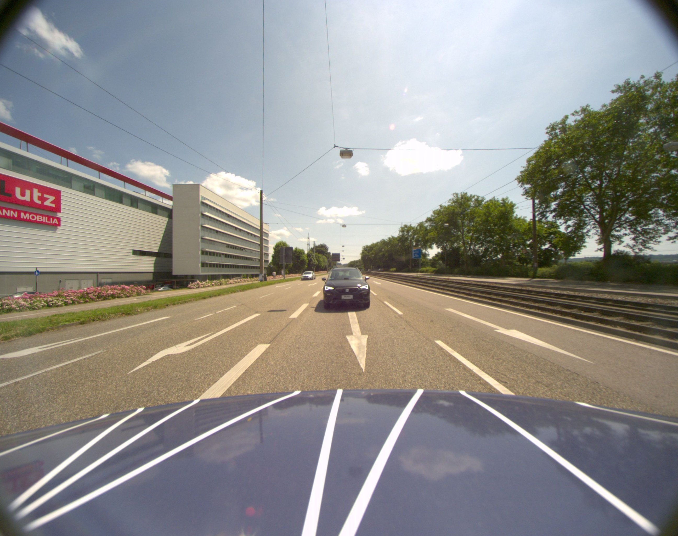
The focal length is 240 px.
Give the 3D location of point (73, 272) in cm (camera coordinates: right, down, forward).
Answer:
(-5550, 43, 4960)

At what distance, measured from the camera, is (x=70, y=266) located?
48.8 meters

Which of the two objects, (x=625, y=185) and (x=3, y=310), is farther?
(x=625, y=185)

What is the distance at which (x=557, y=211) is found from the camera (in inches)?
991

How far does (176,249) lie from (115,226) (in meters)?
13.3

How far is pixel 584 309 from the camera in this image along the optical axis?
29.1 feet

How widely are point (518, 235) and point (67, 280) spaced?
84.0 meters

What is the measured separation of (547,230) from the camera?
38.5 m

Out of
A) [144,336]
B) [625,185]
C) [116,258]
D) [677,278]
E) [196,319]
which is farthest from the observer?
[116,258]

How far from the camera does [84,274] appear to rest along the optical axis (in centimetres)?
5147

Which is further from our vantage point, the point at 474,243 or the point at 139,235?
the point at 139,235

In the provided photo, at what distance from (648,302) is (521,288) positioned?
7.10 m

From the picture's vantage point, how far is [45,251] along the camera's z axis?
147 feet

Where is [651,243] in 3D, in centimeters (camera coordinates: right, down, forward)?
(3048, -270, 2332)

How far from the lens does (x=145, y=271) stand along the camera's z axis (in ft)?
220

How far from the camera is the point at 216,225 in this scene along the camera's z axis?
238 ft

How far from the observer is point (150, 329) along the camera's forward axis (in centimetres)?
745

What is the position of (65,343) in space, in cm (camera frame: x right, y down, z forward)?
(-710, 188, 613)

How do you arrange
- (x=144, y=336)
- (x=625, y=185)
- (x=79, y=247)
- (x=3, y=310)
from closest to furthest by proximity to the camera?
(x=144, y=336) → (x=3, y=310) → (x=625, y=185) → (x=79, y=247)

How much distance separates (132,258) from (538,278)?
86.6 metres

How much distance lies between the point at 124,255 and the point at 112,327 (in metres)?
71.3

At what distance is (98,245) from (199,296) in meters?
61.0
